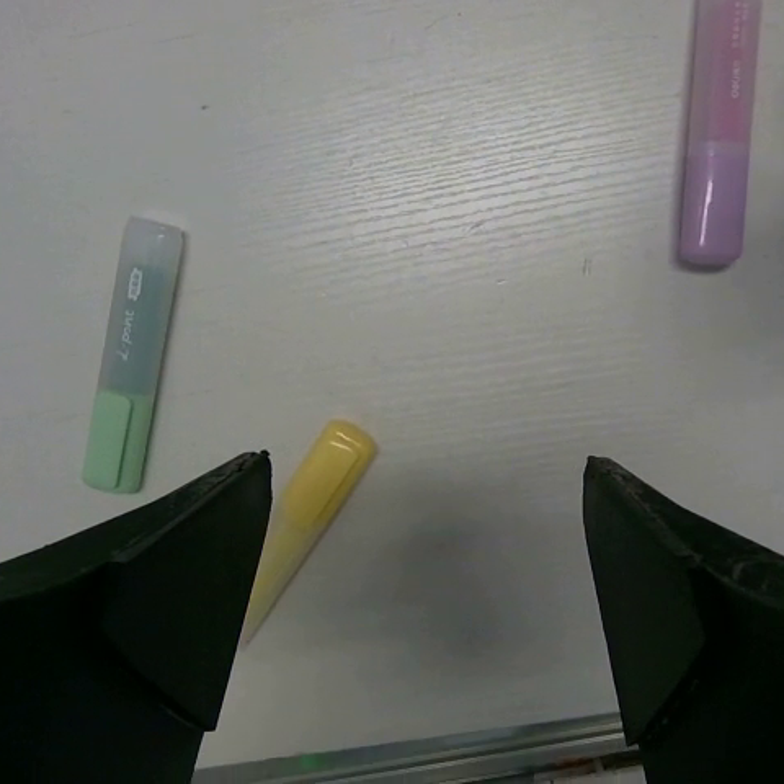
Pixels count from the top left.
A stop to keep the yellow highlighter at column 309, row 515 from being shoved away by the gripper should go on which side of the yellow highlighter at column 309, row 515, right or left, in the camera's view? left
Moving a pointer leftward across the image, is the metal rail at column 428, row 753 reached after the yellow highlighter at column 309, row 515? no
